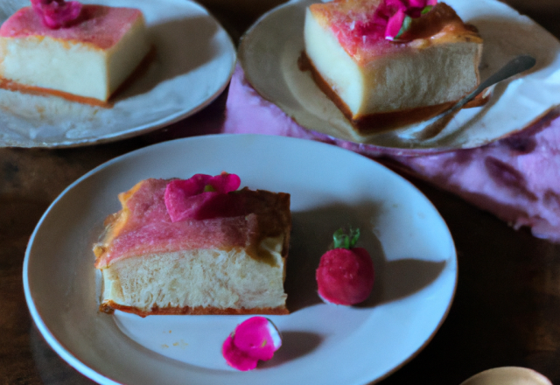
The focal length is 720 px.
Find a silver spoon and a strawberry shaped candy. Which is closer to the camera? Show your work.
Silver spoon: pixel (491, 80), depth ≈ 42.0 cm
Strawberry shaped candy: pixel (345, 271), depth ≈ 30.9 cm
Compare the depths: 30.9 < 42.0
Closer to the camera: strawberry shaped candy
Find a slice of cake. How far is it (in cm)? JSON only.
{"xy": [195, 249], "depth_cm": 31.2}
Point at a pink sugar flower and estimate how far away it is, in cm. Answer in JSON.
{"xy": [200, 196], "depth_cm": 31.8}
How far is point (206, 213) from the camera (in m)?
0.318
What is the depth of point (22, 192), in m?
0.378
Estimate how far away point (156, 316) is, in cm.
32.4
